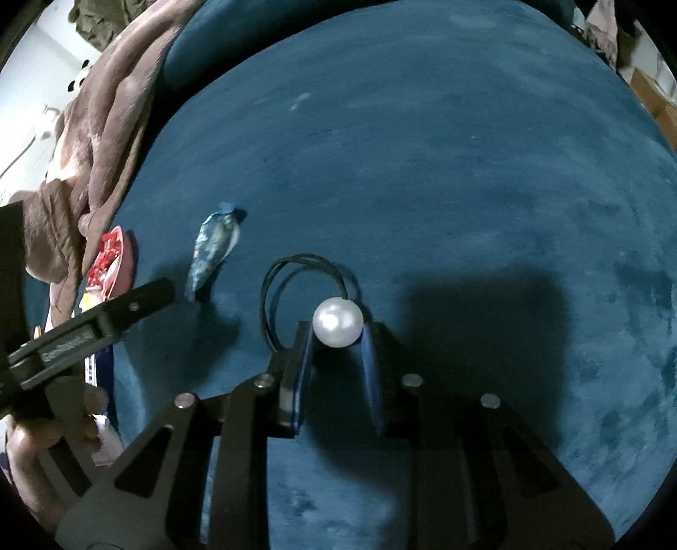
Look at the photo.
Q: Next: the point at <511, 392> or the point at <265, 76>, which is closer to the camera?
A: The point at <511, 392>, by the look of it.
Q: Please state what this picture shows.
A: The picture shows the jaws of a dark gripper positioned around a white pearl-like bead on a black elastic loop, above a soft blue surface.
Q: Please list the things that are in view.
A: In view are a dark gripper, a black loop with a white bead, a small shiny wrapper, a blue padded surface, brownish-pink fabric, a pink item with red contents, and part of a hand.
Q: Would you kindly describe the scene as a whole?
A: A dark two-jawed gripper reaches over a broad, soft blue surface, with its tips on either side of a shiny white bead attached to a black loop. A small blue and silver wrapper lies nearby, and a brownish-pink piece of fabric is draped along the upper left. Part of a hand and some colorful items are visible at the left edge.
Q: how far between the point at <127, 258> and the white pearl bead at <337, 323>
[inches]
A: Estimated: 11.1 in.
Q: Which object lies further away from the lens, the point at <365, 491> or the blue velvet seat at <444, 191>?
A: The more distant is the blue velvet seat at <444, 191>.
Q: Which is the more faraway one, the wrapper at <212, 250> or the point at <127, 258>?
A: The point at <127, 258>, I'd say.
